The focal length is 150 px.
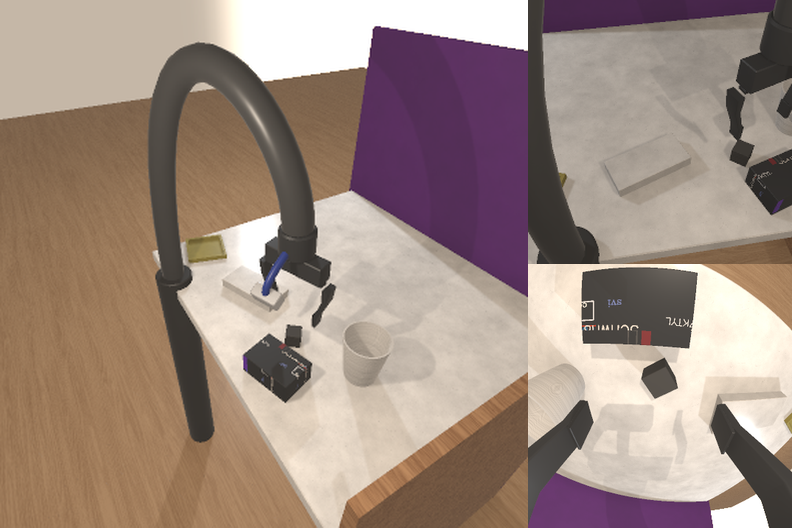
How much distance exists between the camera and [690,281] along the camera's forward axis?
0.098 meters

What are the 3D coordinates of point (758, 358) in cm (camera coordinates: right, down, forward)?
(15.4, -5.3, 18.6)

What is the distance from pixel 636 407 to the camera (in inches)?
9.19

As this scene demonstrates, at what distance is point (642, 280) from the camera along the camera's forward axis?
0.097 meters

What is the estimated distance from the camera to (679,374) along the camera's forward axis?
0.659 ft

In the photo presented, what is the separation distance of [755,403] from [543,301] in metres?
0.369

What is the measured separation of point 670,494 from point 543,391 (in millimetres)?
553

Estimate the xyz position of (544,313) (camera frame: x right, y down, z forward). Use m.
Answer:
(-0.173, -0.115, 0.141)

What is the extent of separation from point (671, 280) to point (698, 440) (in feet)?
0.893

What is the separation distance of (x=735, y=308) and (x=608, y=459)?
1.310ft

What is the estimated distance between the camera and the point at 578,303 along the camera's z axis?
141mm

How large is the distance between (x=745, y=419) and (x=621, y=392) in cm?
21.1

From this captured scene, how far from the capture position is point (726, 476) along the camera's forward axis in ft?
1.350

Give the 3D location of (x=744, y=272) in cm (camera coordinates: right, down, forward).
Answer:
(55.4, -76.2, 57.8)

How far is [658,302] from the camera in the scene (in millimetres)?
109

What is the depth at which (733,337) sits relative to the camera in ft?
0.559

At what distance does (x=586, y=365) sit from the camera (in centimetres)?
19.2

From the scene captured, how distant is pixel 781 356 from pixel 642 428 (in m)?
0.281
